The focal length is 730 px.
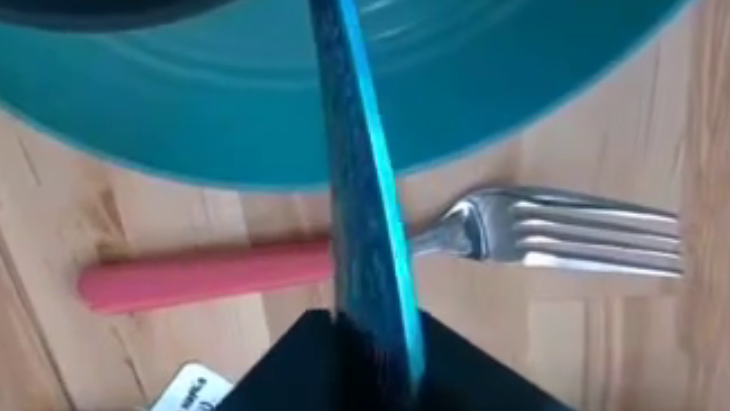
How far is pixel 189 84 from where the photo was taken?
0.675 feet

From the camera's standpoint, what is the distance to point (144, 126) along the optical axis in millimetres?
200

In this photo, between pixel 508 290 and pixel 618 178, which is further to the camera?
pixel 508 290

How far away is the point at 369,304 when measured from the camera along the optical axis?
3.33 inches

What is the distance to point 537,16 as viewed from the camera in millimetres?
185

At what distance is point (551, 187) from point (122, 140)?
0.413 ft

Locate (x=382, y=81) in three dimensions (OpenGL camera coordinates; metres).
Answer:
(0.004, 0.033, -0.200)

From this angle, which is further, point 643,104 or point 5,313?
point 5,313

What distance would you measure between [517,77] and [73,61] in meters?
0.121

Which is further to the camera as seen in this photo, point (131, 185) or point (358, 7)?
point (131, 185)

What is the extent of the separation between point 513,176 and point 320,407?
161 millimetres

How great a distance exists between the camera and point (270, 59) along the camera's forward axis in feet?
0.679

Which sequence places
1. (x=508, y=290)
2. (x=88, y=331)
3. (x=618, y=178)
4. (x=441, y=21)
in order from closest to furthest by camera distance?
(x=441, y=21) → (x=618, y=178) → (x=508, y=290) → (x=88, y=331)

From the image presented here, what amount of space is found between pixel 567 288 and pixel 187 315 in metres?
0.131

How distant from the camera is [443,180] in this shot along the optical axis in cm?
22.7

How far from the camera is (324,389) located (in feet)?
0.254

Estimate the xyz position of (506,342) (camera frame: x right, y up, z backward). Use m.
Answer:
(0.047, -0.046, -0.251)

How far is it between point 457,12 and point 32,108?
0.385ft

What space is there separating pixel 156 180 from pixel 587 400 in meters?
0.165

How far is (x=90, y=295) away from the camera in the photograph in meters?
0.254

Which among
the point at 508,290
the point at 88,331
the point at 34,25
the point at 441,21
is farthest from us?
the point at 88,331

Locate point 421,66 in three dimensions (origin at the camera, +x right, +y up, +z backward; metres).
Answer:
(0.014, 0.037, -0.197)

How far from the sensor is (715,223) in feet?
0.733
